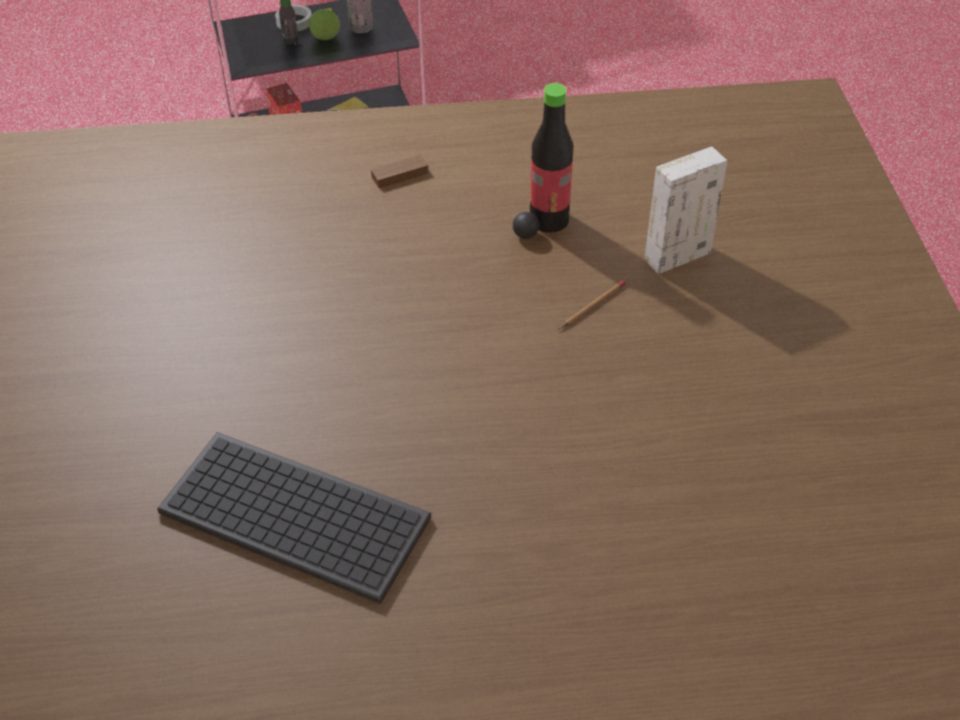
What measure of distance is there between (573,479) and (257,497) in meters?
0.383

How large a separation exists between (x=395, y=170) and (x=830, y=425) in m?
0.765

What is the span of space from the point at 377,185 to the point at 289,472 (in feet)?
1.873

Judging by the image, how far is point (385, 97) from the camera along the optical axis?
349.4 centimetres

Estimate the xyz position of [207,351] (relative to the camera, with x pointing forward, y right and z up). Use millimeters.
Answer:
(1612, -369, 12)

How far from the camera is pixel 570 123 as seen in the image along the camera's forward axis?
76.94 inches

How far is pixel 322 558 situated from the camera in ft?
4.496

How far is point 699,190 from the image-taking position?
1.627 m

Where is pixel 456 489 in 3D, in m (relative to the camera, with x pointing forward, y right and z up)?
(1.453, -0.029, -0.158)

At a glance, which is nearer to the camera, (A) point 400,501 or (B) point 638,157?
(A) point 400,501

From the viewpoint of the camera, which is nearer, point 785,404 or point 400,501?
point 400,501

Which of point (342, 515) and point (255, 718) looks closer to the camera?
point (255, 718)

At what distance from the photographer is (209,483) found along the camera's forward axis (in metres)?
1.441

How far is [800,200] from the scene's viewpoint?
181.8cm

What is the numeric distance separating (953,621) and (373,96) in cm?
256.1

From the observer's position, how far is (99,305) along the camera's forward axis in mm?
1674

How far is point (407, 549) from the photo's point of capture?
1378 millimetres
